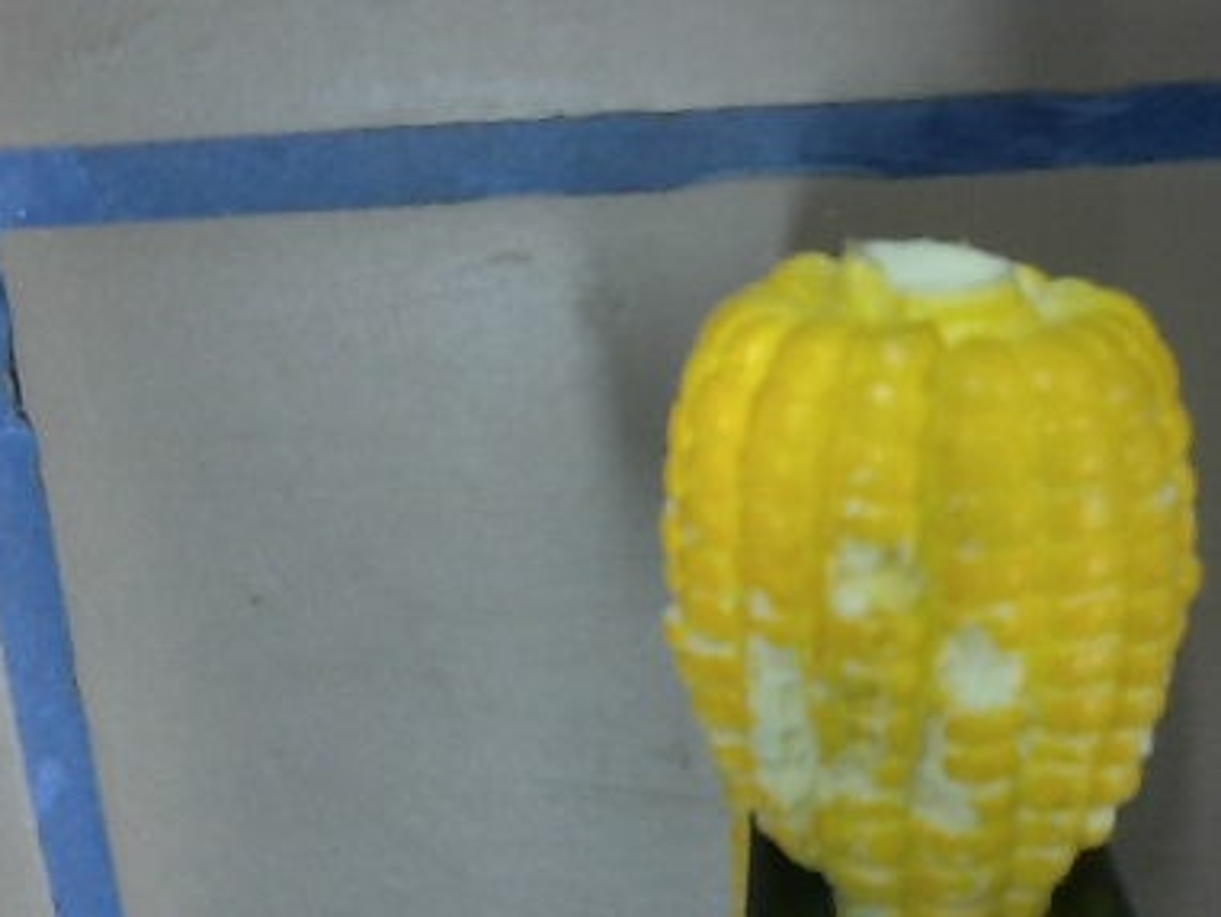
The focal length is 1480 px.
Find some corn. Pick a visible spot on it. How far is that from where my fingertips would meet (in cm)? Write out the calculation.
Where the fingertips would meet: pixel (918, 897), depth: about 16.0 cm
Corn: pixel (934, 575), depth: about 13.6 cm
Forward = object depth - fingertip depth = 13.6 - 16.0 = -2.4 cm
Right of the fingertips: about 0.0 cm
Down from the fingertips: about -3.8 cm
Distance = sqrt(forward^2 + right^2 + down^2) = sqrt((-2.4)^2 + 0.0^2 + (-3.8)^2) = 4.5 cm
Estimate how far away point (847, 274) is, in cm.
15.1
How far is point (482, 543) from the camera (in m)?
0.208
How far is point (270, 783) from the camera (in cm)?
21.8
